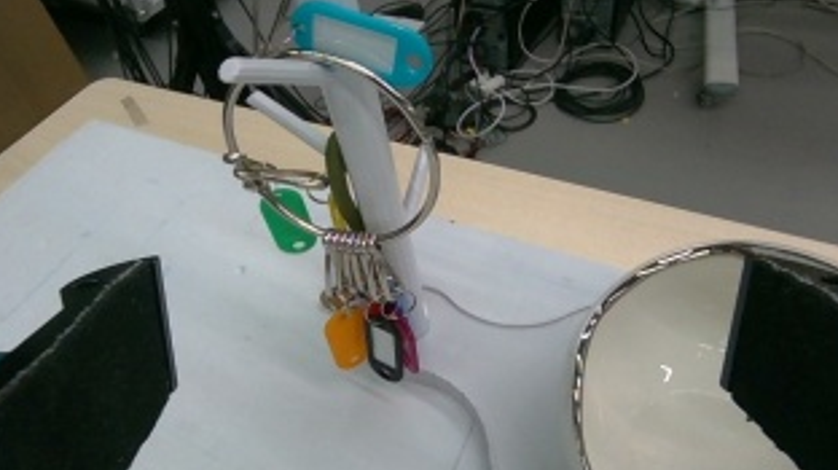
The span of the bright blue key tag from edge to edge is 1.5 centimetres.
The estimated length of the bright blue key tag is 4.6 centimetres.
